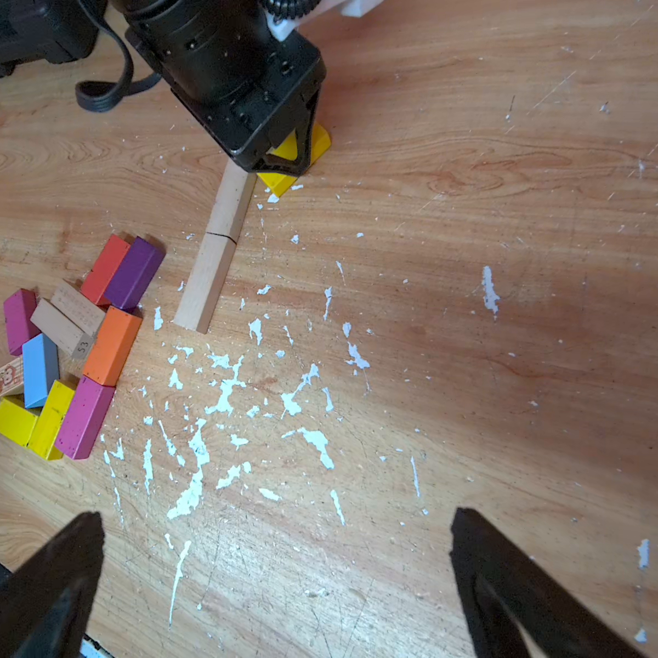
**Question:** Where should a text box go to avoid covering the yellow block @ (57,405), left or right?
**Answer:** right

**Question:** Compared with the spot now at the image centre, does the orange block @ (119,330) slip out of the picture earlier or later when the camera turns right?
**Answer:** earlier

